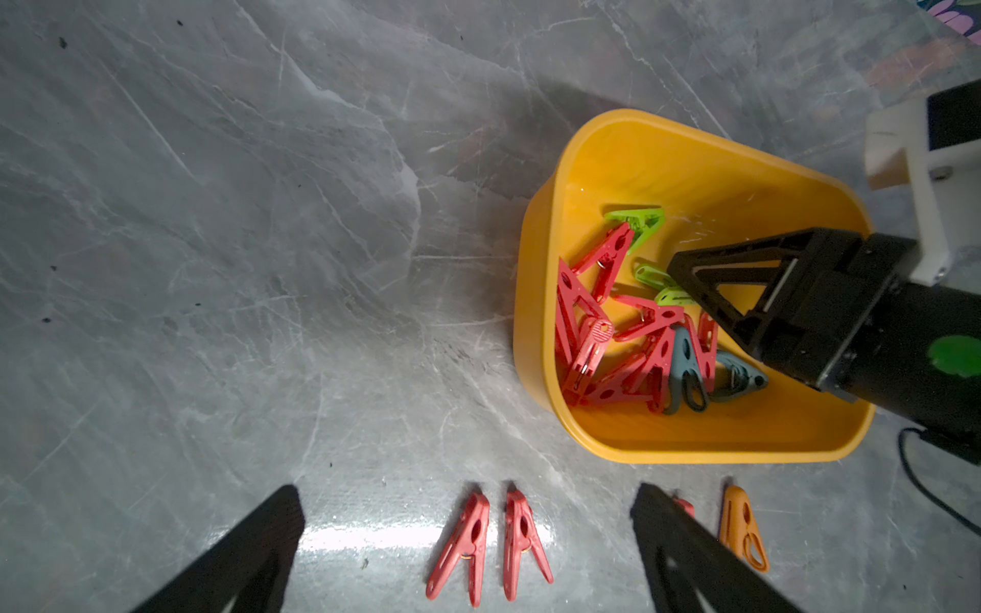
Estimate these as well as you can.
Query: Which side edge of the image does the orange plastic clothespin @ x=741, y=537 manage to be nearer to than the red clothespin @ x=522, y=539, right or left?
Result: right
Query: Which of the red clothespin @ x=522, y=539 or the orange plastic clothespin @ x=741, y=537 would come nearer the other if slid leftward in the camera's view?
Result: the orange plastic clothespin
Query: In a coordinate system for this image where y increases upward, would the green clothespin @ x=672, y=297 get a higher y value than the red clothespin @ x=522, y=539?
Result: yes
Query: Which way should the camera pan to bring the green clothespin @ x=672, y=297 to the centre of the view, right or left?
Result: right
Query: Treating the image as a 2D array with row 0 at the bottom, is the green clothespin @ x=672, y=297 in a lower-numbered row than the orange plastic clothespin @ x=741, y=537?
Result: no
